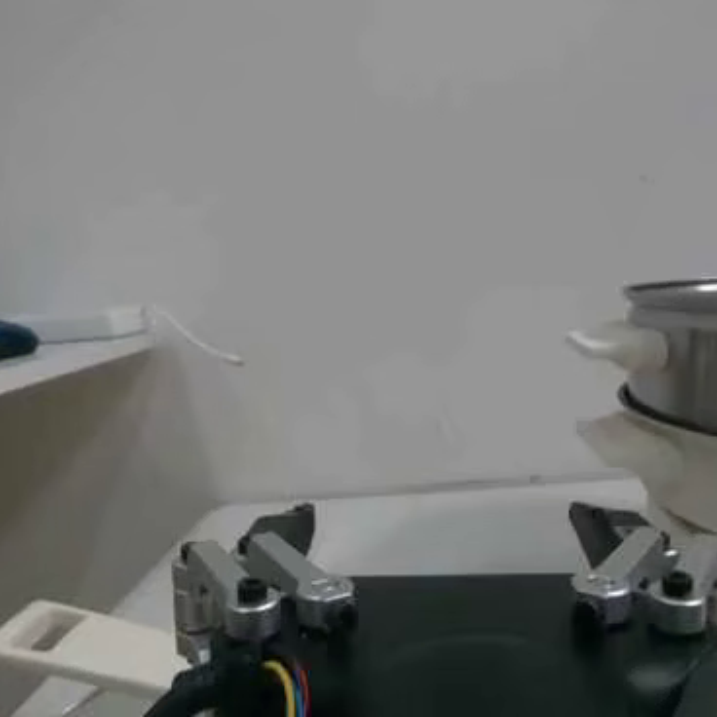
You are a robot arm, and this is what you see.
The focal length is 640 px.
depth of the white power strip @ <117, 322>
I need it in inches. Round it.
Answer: Around 27 in.
